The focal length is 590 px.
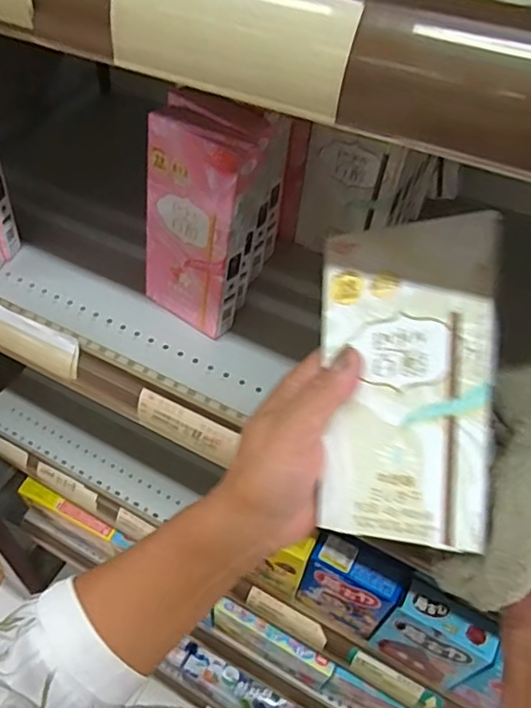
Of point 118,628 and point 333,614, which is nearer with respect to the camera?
point 118,628

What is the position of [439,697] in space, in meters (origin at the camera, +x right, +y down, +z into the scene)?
(0.180, 0.363, 0.611)

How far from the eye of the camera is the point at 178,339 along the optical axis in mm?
514

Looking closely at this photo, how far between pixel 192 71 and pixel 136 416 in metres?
0.298

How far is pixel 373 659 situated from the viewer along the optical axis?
0.632 m

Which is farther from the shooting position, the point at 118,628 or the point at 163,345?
the point at 163,345

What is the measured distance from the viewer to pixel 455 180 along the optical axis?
644mm

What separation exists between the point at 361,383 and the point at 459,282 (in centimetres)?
6.8

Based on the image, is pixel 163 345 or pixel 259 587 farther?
pixel 259 587

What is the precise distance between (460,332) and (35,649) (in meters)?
0.287

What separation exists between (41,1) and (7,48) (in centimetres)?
62.6

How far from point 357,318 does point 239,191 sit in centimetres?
14.7

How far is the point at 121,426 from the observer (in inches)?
35.94

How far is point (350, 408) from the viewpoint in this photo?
32.7cm

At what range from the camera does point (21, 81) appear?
83.1cm

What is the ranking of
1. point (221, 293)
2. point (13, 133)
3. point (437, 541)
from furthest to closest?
point (13, 133)
point (221, 293)
point (437, 541)

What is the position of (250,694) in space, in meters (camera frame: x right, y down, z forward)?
(-0.029, 0.627, 1.021)

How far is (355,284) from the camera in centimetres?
33.1

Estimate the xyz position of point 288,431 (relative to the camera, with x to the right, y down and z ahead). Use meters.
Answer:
(0.010, 0.042, 0.306)

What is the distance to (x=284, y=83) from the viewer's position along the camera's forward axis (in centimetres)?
24.7

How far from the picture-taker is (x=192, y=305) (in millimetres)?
499

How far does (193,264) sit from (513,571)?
0.315 meters

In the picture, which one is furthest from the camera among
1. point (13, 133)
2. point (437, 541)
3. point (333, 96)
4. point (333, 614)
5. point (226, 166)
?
point (13, 133)
